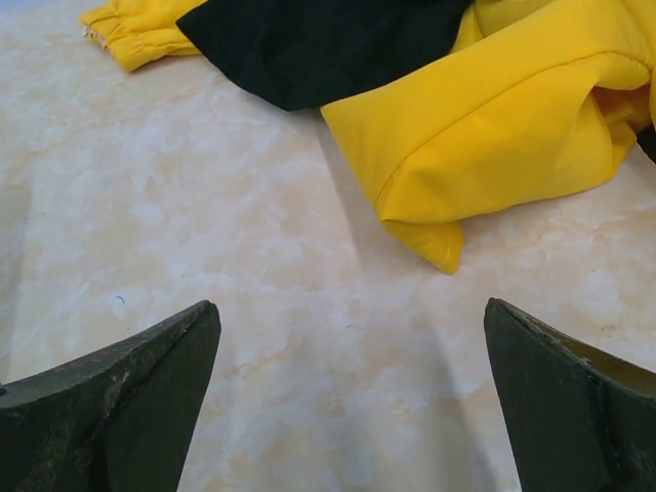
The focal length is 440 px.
(1) I'd like to know which is nearer the camera: the spot at pixel column 515, row 250 or the spot at pixel column 645, row 414.
Solution: the spot at pixel column 645, row 414
(2) Which of the two, the spot at pixel column 323, row 261 or the spot at pixel column 4, row 206, is further from the camera?
Solution: the spot at pixel column 4, row 206
(3) how far is the spot at pixel column 323, row 261 from the spot at pixel column 109, row 108 in real life
Solution: 217 mm
(4) From where this photo was taken, how far away is the spot at pixel column 179, row 250?
Solution: 258 mm
(5) How far does the spot at pixel column 109, row 108 lie from the point of view of this shot?
Solution: 338 mm
(6) Tell me how far into the scene the spot at pixel column 268, row 72 sits, measured from the camera.
Solution: 306 mm
